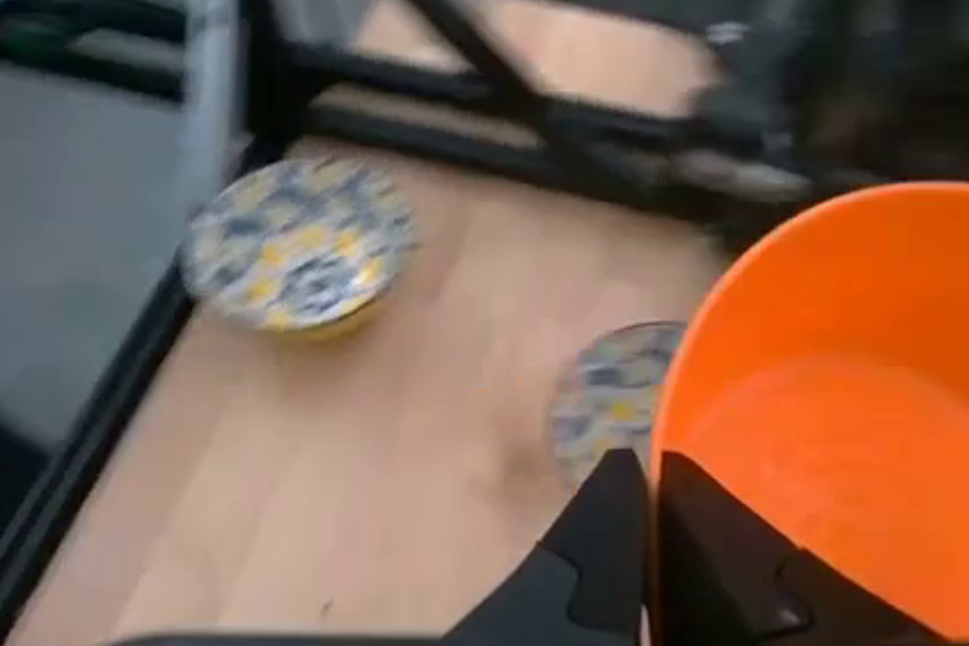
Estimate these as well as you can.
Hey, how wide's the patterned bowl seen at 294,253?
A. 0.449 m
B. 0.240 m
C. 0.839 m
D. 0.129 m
D.
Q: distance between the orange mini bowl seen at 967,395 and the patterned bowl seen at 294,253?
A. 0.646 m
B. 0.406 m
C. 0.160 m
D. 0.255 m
B.
